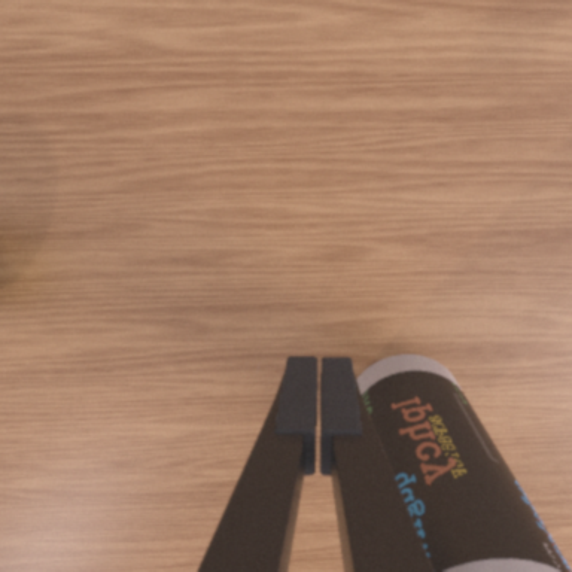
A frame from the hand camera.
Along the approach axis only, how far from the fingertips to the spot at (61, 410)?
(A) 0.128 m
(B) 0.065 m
(B) 0.065 m
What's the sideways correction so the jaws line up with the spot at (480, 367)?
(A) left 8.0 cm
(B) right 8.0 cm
(B) right 8.0 cm
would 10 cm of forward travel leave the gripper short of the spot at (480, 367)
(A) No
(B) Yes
(A) No
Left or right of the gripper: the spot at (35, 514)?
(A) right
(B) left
(B) left
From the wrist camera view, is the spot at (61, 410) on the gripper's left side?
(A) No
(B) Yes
(B) Yes
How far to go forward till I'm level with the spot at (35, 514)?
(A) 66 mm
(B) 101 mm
(A) 66 mm
